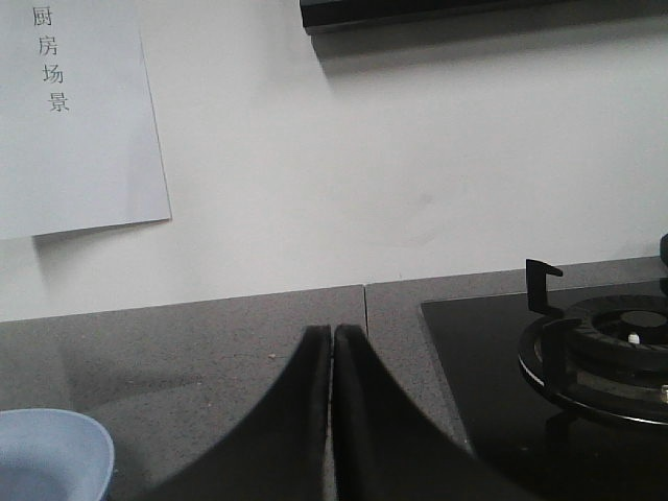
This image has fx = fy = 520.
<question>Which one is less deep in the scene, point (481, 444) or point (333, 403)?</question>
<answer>Point (333, 403).</answer>
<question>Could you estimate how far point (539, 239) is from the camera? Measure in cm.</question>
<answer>Around 67.7 cm.</answer>
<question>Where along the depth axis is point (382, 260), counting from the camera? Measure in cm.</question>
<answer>Around 68.1 cm.</answer>
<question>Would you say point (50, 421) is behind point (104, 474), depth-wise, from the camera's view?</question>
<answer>Yes.</answer>
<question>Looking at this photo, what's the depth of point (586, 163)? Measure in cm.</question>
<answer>Around 65.2 cm.</answer>
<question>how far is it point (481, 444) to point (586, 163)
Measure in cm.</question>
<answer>Around 45.2 cm.</answer>
